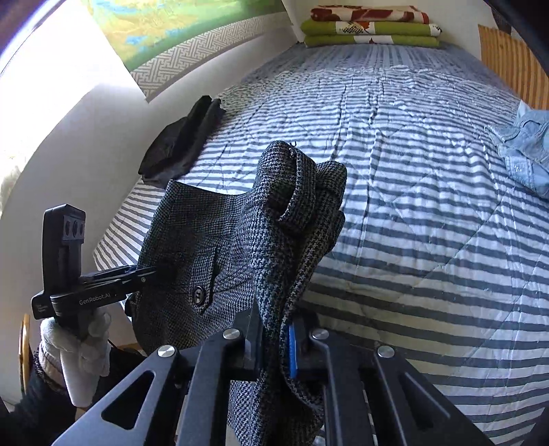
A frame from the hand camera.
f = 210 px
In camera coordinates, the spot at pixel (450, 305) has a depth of 16 cm.
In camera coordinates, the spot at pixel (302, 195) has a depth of 10 cm.
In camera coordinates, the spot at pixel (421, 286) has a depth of 18 cm.
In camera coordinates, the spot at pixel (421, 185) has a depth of 24 cm.
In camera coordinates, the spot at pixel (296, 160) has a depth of 11 cm.
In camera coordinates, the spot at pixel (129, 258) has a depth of 41 cm.
